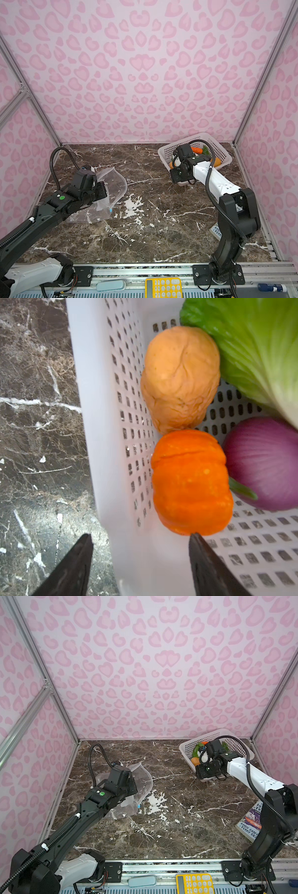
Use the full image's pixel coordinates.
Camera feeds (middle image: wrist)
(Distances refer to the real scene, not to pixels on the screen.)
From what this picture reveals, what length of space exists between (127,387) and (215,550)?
0.127m

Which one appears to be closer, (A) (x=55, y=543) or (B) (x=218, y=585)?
(B) (x=218, y=585)

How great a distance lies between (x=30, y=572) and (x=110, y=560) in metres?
0.102

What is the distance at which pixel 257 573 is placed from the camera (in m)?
0.111

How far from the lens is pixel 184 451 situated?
0.111 meters

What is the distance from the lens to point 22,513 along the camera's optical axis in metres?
0.195

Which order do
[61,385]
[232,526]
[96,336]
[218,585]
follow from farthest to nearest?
[61,385] → [232,526] → [96,336] → [218,585]

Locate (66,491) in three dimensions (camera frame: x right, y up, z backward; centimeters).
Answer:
(-9.9, -4.9, -19.3)

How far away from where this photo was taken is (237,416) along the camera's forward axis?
18.2 cm

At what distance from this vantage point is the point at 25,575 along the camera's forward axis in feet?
0.650

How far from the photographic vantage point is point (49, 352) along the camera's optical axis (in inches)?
7.41

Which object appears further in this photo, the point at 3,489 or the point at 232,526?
the point at 3,489

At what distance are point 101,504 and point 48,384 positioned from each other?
0.169 m

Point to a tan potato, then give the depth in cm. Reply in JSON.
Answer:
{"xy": [181, 378], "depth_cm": 11.0}

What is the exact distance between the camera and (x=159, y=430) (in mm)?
145

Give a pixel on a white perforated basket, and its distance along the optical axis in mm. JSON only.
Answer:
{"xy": [98, 427], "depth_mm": 86}

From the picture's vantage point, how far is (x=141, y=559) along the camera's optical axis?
9.5cm

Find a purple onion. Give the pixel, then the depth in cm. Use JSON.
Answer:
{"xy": [271, 466], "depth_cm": 12.3}

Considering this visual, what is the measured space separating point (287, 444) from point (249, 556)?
7.8cm

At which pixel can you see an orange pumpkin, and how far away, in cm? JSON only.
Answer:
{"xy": [191, 483], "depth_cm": 10.4}

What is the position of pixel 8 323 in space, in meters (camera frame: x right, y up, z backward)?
(-0.166, 0.136, -0.188)
